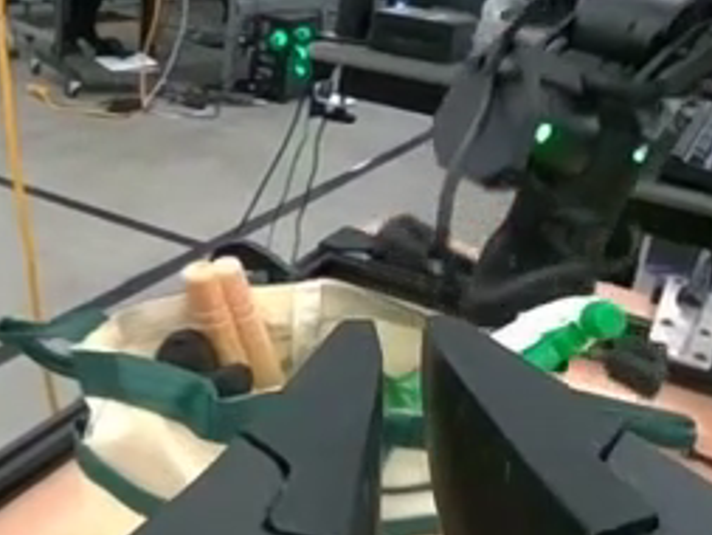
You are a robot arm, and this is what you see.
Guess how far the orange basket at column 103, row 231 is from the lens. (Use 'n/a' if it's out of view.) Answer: n/a
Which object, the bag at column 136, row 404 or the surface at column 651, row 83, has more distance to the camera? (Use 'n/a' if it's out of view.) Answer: the surface at column 651, row 83
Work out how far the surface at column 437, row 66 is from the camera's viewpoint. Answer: 113.1 cm
